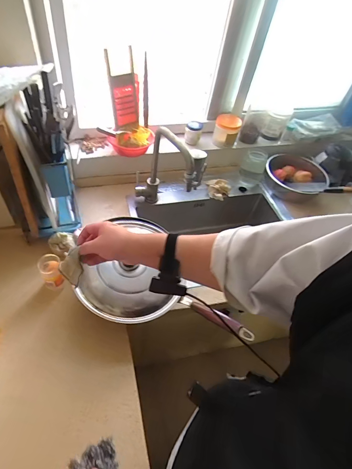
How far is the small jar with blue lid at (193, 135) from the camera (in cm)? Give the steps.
Endpoints: (193, 120), (193, 146)
Physical size ≈ 10.5 cm
Size in pixels = 146 − 120 = 26 px
Focal length ≈ 280 px
Depth = focal length × physical size / size in pixels = 280 × 10.5 / 26 = 113.1 cm
